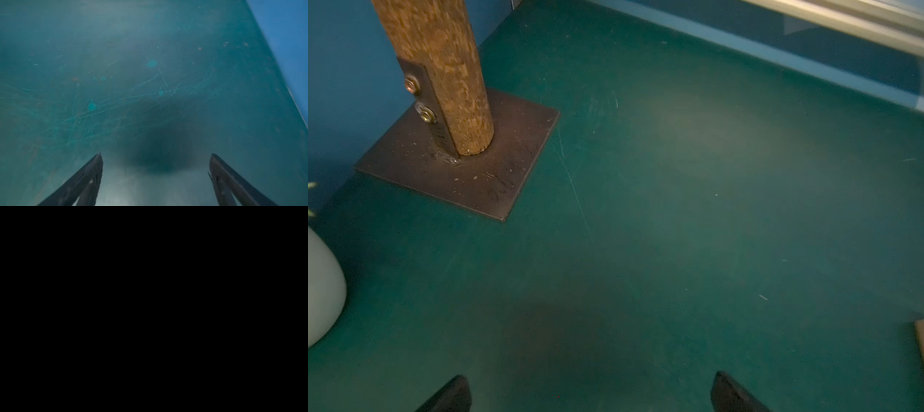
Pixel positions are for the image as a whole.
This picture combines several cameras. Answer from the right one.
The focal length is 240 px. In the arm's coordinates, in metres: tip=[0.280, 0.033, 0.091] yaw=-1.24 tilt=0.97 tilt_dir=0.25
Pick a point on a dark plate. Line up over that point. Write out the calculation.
Dark plate: pixel (478, 178)
Going straight down, the gripper lands at: (578, 362)
Gap right in the picture ≈ -0.091 m
Gap up in the picture ≈ 0.135 m
Picture right, in the arm's axes = (cos(yaw), sin(yaw)) = (cos(-1.24), sin(-1.24)) = (0.325, -0.946)
Picture up, in the arm's axes = (-sin(yaw), cos(yaw)) = (0.946, 0.325)
Move = gap right * picture right + gap up * picture up = -0.091 * (0.325, -0.946) + 0.135 * (0.946, 0.325) = (0.098, 0.130) m
New position = tip + move = (0.280, 0.033) + (0.098, 0.130) = (0.378, 0.163) m
Distance to move = sqrt(0.098^2 + 0.130^2) = 0.163 m
Lined up before the move (within 0.02 m)? 0.163 >= 0.02, so no
